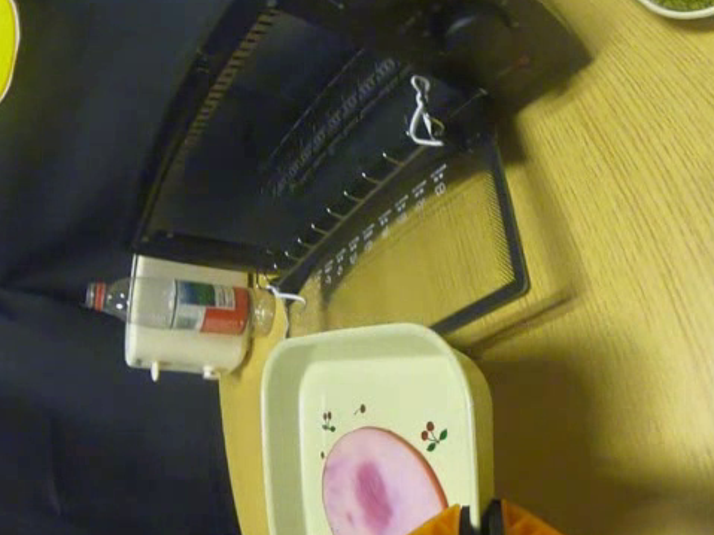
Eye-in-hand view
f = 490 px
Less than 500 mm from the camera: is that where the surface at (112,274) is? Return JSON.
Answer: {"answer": false}
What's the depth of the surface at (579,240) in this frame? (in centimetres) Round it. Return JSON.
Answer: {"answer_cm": 23}
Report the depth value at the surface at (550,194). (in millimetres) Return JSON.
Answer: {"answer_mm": 249}
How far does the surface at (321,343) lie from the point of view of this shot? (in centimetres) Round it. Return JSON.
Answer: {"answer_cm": 20}
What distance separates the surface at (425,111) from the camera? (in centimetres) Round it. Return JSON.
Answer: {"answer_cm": 25}
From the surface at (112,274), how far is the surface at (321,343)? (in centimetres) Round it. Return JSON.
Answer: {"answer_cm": 83}
